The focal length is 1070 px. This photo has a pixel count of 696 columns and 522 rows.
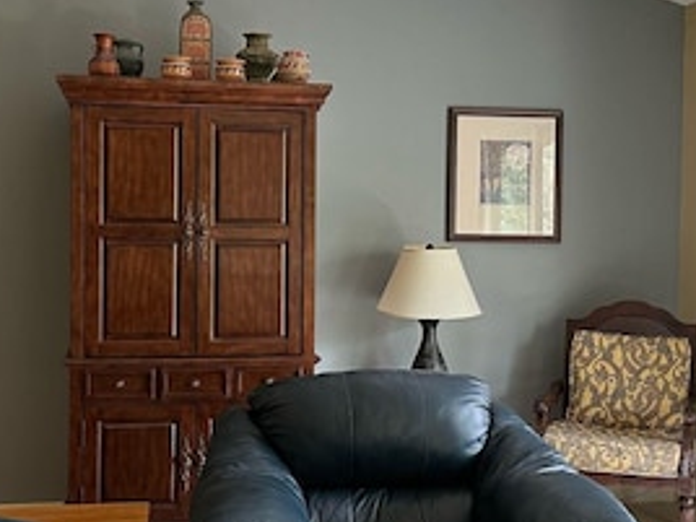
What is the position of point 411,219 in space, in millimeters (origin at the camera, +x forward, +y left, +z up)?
(4848, -288, 191)

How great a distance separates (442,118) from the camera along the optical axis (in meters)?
4.85

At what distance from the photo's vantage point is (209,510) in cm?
262

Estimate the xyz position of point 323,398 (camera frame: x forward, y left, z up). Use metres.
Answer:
(3.17, 0.07, -0.41)

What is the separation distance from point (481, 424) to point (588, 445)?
3.77 feet

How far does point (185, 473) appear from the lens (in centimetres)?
420

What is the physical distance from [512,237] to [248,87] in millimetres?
1506

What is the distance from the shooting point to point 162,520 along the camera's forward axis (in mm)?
4181

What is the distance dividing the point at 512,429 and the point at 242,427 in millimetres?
827

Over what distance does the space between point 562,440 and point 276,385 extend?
151 cm

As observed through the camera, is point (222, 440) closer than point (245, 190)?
Yes

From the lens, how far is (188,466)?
13.8ft

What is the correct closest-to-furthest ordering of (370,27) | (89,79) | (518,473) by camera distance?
1. (518,473)
2. (89,79)
3. (370,27)

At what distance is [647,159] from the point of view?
16.6ft

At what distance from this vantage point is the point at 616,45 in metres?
4.99

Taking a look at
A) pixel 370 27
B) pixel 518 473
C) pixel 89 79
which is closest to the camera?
pixel 518 473

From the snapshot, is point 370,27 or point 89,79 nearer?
point 89,79

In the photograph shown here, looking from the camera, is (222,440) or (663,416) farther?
(663,416)

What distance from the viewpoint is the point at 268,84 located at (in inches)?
165

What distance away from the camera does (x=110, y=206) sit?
4.10m

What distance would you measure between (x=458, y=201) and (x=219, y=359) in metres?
1.39

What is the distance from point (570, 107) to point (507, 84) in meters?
0.32

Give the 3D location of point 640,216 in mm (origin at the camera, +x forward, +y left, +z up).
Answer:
(5056, -1381, 211)
